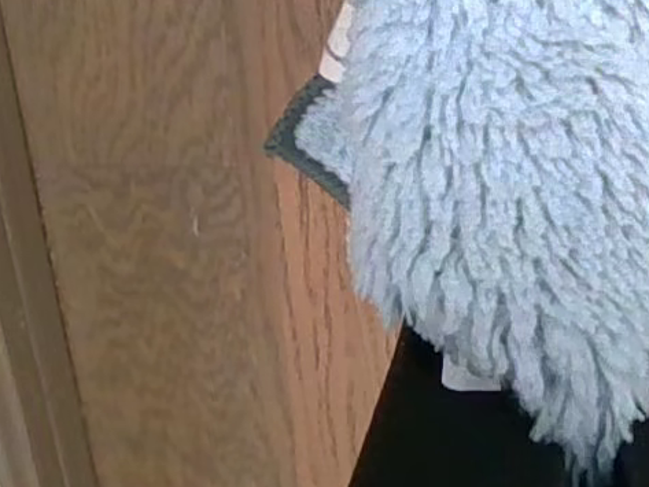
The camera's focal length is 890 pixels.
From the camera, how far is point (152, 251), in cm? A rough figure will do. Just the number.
54

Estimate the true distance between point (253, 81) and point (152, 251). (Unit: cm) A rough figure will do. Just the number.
12

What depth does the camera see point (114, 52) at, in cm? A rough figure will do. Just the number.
48

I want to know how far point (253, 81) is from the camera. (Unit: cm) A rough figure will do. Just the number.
48

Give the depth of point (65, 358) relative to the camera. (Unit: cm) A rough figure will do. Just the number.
58

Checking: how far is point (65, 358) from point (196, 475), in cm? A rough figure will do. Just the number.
12

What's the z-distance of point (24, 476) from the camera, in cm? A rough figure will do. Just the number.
56

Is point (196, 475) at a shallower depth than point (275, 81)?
no

